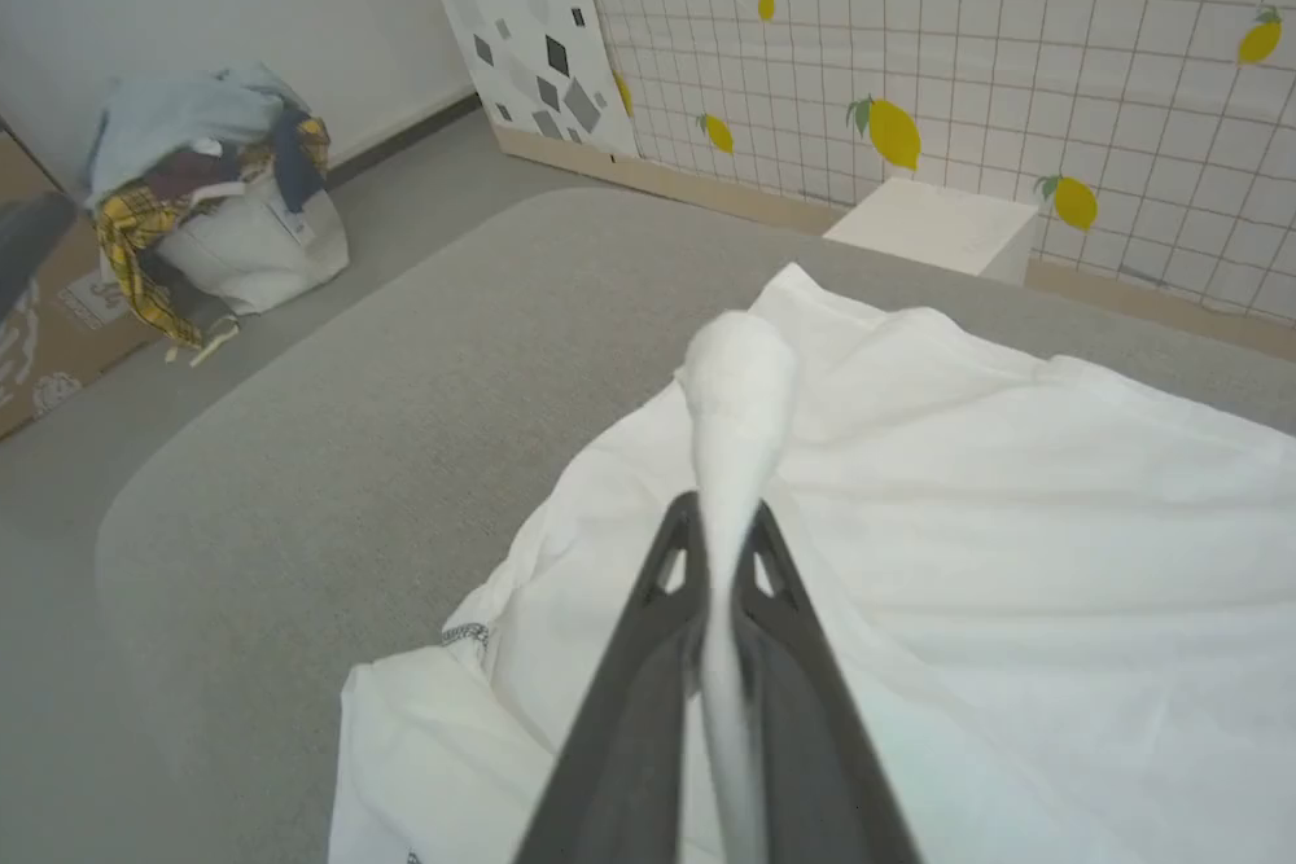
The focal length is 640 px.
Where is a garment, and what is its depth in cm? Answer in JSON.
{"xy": [162, 112], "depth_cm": 122.1}
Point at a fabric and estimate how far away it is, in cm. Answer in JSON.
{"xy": [1177, 623], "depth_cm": 23.5}
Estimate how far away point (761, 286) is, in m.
0.439
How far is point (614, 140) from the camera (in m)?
1.350
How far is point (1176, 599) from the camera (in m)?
0.242
